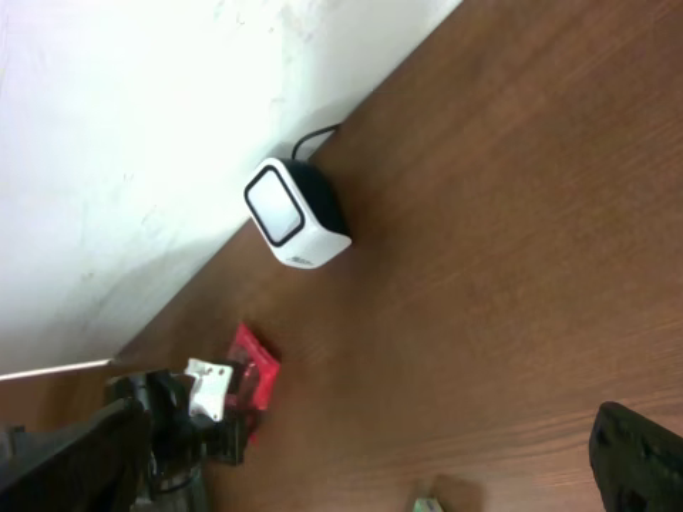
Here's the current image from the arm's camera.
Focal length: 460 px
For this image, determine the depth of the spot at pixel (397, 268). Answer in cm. Estimated at 50.9 cm.
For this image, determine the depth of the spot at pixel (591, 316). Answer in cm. Estimated at 36.0 cm.
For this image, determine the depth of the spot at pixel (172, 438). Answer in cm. Estimated at 53.5 cm.
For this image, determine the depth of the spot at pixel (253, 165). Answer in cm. Estimated at 60.9 cm.
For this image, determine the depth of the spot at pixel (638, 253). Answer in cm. Estimated at 33.5 cm.
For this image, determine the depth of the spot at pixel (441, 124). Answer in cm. Estimated at 46.6 cm.
